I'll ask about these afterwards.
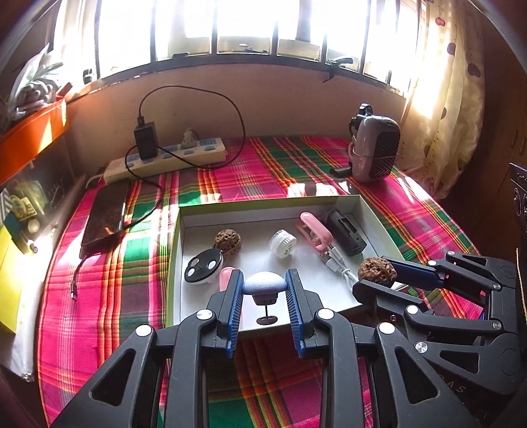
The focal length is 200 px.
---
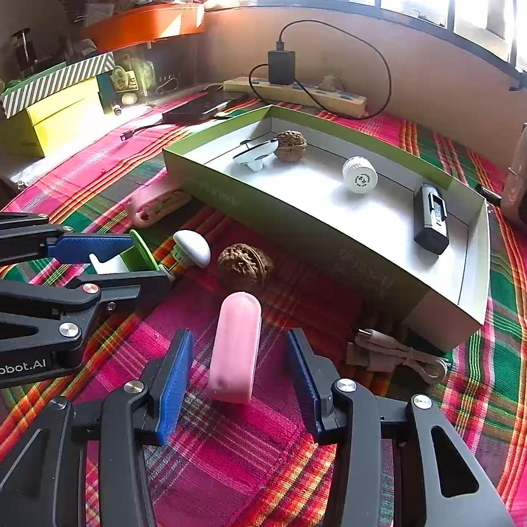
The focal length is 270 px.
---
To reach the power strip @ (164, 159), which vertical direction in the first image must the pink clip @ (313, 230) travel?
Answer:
Up.
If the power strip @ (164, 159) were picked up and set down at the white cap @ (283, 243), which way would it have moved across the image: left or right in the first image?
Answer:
Right.
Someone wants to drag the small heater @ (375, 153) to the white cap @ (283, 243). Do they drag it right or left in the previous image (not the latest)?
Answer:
Left.
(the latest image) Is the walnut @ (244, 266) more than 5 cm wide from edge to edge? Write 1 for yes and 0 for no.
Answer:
0
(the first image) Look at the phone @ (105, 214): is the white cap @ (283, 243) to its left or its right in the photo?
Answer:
Right.
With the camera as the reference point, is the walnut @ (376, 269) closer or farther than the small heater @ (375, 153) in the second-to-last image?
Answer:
Closer.
